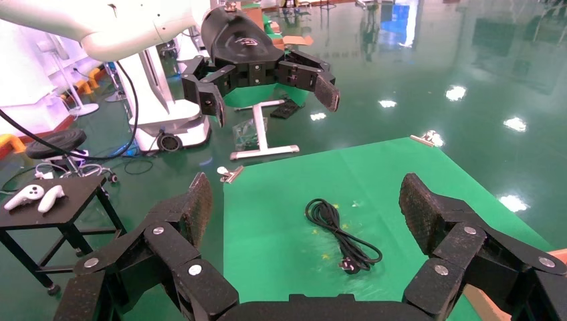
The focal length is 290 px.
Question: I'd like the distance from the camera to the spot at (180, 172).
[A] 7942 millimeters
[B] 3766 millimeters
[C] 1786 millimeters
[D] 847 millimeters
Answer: D

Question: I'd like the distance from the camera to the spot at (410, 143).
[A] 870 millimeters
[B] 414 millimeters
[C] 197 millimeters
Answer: A

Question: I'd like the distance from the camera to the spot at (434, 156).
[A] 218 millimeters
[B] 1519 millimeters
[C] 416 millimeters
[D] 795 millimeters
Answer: D

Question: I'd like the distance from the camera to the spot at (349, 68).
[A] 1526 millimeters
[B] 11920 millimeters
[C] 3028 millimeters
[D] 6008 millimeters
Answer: A

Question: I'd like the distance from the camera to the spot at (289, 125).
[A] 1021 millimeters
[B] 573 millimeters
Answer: A

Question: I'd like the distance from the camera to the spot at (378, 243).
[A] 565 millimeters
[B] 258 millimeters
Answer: A

